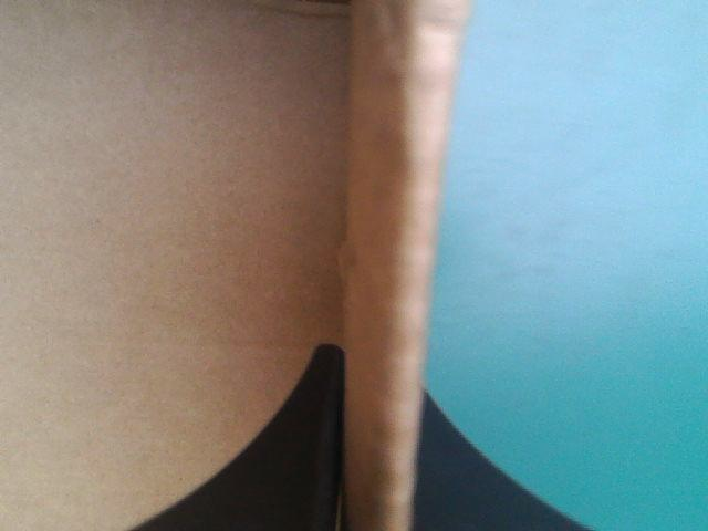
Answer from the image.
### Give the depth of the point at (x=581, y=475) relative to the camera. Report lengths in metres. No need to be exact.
~0.18 metres

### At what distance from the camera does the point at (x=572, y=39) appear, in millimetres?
~149 millimetres

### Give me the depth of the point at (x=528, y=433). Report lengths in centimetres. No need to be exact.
~18 centimetres

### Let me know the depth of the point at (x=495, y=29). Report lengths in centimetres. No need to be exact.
~15 centimetres

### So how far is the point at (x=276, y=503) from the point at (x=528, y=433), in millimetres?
~133 millimetres

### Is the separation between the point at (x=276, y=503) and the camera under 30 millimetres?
no

